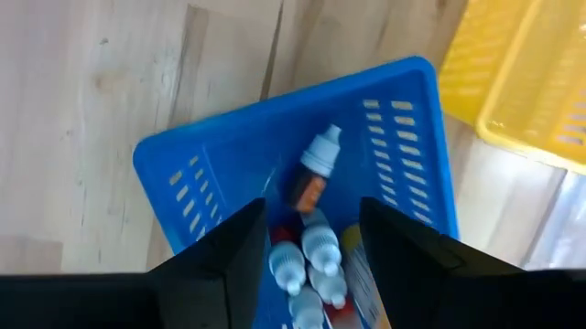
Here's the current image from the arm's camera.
The TCP must translate sideways to align with the blue basket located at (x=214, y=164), by 52 mm to the left.
